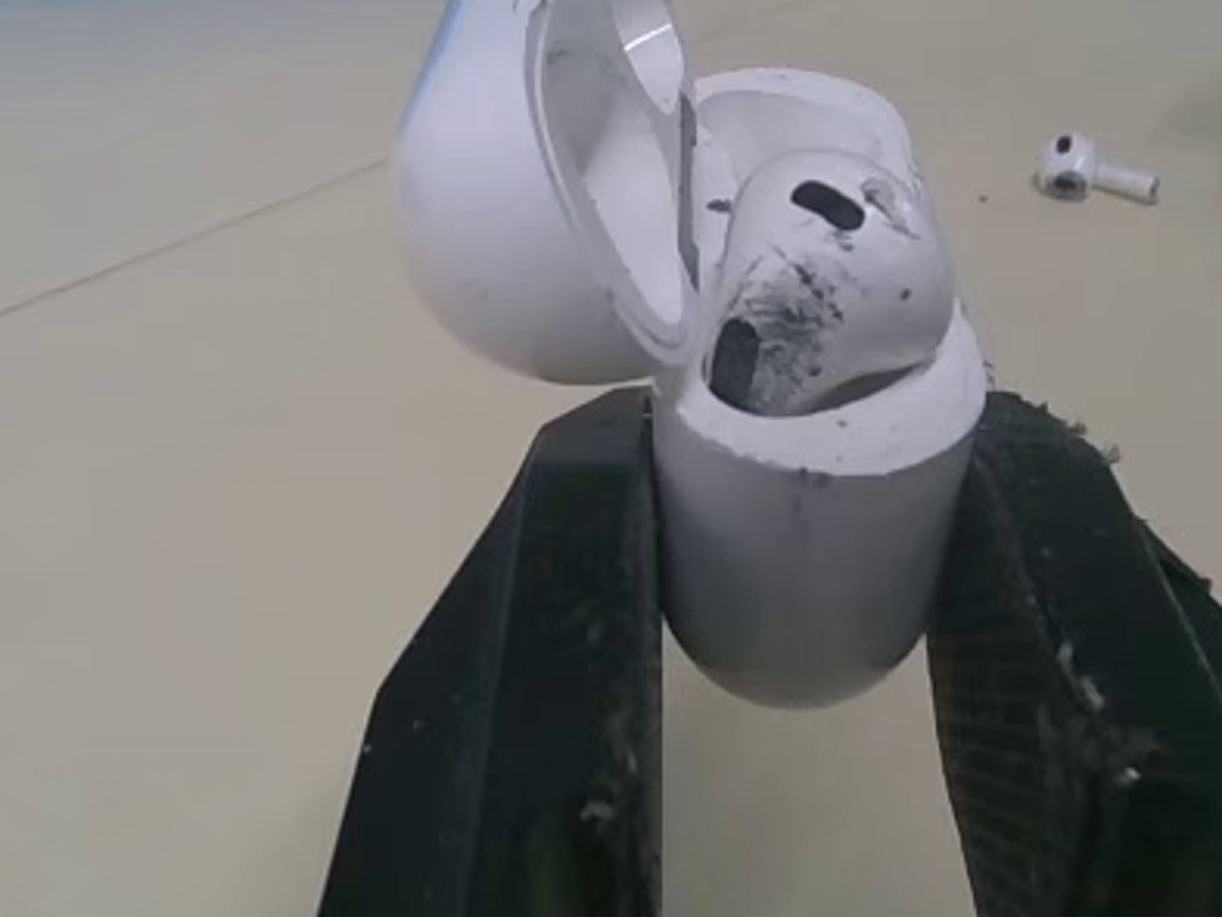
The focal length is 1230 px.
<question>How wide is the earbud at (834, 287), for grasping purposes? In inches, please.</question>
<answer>0.6 inches.</answer>
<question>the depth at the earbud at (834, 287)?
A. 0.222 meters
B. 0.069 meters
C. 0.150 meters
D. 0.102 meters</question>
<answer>B</answer>
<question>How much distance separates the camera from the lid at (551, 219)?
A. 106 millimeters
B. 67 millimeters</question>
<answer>B</answer>
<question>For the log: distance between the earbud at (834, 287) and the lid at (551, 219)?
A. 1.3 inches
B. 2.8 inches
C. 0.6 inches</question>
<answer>C</answer>
